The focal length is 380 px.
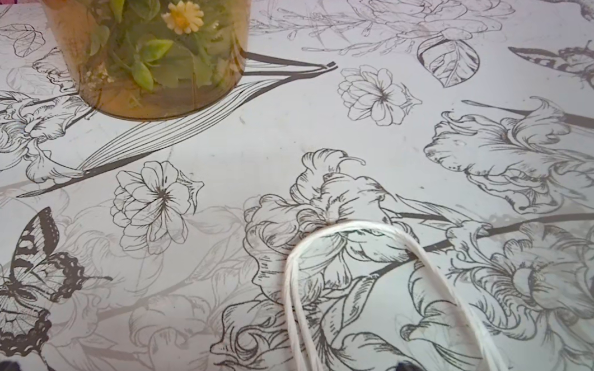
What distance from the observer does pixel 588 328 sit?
202 mm

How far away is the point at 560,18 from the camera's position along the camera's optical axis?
0.38 meters

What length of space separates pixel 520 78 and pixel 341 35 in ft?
0.44

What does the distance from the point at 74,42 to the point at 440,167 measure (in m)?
0.24

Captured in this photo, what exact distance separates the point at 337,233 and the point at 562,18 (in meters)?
0.31

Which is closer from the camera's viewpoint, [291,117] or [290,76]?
[291,117]

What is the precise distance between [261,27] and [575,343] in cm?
28.5

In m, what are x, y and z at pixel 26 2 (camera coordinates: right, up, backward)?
(-0.297, 0.191, -0.357)

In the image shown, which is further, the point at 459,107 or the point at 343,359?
the point at 459,107

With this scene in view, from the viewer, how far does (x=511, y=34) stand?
14.15 inches

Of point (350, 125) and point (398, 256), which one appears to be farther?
point (350, 125)

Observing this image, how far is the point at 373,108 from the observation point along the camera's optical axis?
28.1cm

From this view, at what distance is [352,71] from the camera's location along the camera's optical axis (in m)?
0.31

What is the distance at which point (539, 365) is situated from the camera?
0.19 meters

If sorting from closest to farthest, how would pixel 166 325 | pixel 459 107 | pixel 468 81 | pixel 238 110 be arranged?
pixel 166 325
pixel 238 110
pixel 459 107
pixel 468 81

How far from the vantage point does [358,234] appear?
0.21 meters

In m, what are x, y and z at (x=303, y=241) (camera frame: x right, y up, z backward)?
(0.001, -0.026, -0.198)

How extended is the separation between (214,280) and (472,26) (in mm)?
309

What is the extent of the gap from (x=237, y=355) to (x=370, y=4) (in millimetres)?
325

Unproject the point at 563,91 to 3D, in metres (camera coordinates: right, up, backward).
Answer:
(0.180, 0.063, -0.313)

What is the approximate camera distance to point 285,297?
0.590ft

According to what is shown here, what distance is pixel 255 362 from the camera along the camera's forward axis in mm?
166

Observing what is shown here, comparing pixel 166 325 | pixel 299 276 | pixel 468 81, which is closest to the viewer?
pixel 166 325
